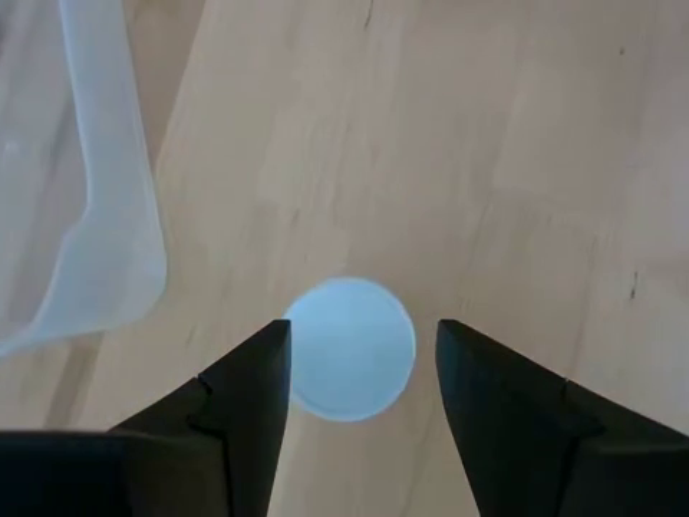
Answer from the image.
What's the straight distance from the surface at <247, 273> over to the surface at <227, 221>, in cm? Tell me briefly.
Answer: I'd say 2.4 cm.
what depth is the surface at <83, 196> at
(in cm) Tell me briefly.
Answer: The depth is 20.2 cm.
From where this photo was taken, how far away is the surface at <105, 206>, in cm? Tell me briefly.
Answer: It's roughly 20.1 cm from the lens.
